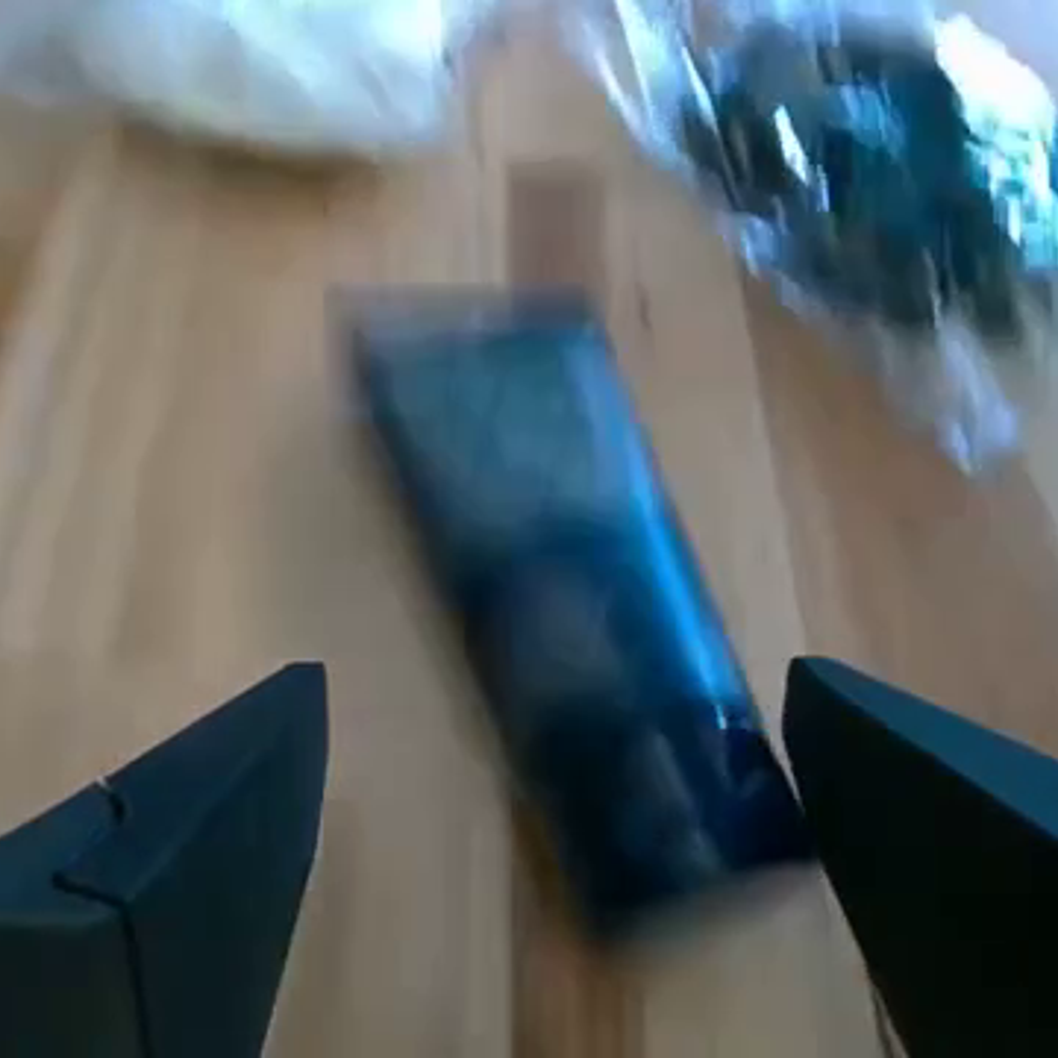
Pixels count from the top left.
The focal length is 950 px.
Which fits the blank to make this true, farther from or closer to: 'the dark navy tube is ___ the camera than the white soft packet at <186, 60>'?
(A) farther from (B) closer to
B
Swiping on a touchscreen showing this image from the dark navy tube straight over to the white soft packet at <186, 60>, would the swipe go right or left?
(A) right (B) left
B
After rotating the image 180 degrees, does the dark navy tube appear to the left of the white soft packet at <186, 60>?
(A) yes (B) no
A
If both were identical tools, which would look larger to this wrist camera, the dark navy tube or the white soft packet at <186, 60>?
(A) the white soft packet (B) the dark navy tube
B
